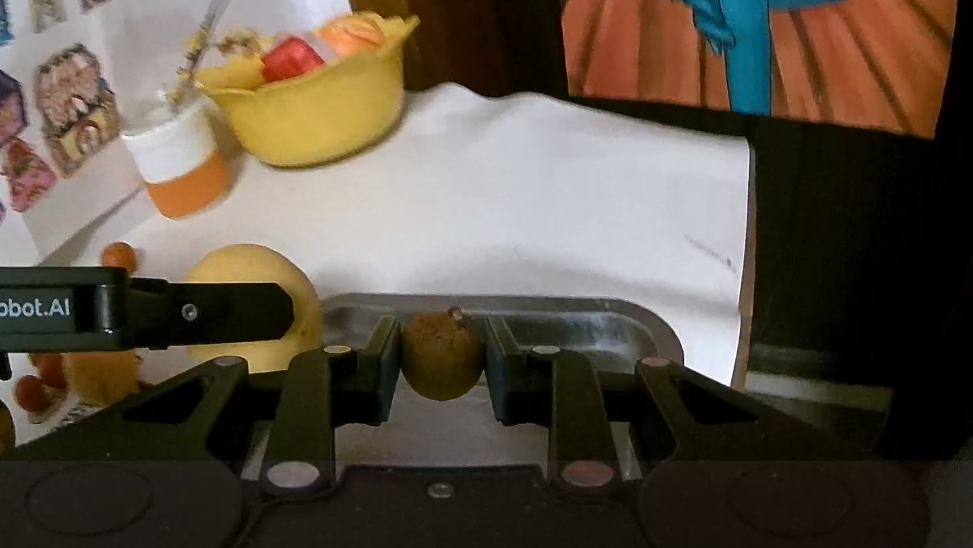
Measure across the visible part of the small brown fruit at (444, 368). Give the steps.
True span ≈ 2.3 cm
Edges: (436, 311), (450, 400)
Span in pixels = sqrt((450 - 436)^2 + (400 - 311)^2) = 90 px
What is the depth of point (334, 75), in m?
0.38
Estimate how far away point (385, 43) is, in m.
0.41
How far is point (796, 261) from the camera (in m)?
0.68
